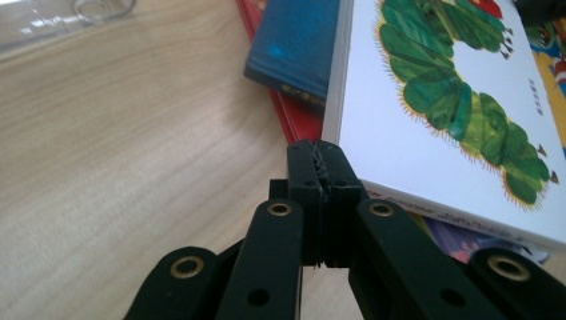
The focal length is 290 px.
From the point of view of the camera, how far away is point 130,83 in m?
0.133

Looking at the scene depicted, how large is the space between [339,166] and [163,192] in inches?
2.98

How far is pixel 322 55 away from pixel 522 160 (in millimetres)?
112

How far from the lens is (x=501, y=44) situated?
0.177 meters

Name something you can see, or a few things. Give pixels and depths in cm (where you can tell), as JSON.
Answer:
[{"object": "clear acrylic divider rack", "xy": [59, 18]}, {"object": "dark blue rocket book", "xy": [297, 47], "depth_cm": 13.6}, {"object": "green caterpillar", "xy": [434, 120], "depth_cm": 13.0}]

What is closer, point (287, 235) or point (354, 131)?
point (287, 235)

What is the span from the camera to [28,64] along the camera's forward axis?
0.399 ft

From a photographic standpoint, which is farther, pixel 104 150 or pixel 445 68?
pixel 445 68

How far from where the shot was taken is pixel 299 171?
0.283ft

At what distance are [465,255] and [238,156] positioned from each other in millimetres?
116

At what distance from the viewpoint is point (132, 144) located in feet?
0.407

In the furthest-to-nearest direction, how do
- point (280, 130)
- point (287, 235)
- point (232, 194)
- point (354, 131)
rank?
point (280, 130) → point (232, 194) → point (354, 131) → point (287, 235)

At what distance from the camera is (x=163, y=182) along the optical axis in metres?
0.123

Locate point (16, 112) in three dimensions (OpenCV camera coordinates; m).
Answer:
(-0.105, -0.019, 0.114)

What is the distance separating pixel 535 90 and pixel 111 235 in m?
0.233

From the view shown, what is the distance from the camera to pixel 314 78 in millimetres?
133

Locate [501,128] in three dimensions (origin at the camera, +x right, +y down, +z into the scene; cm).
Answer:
(11.2, -1.6, 14.7)

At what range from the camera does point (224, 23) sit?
16.4 centimetres
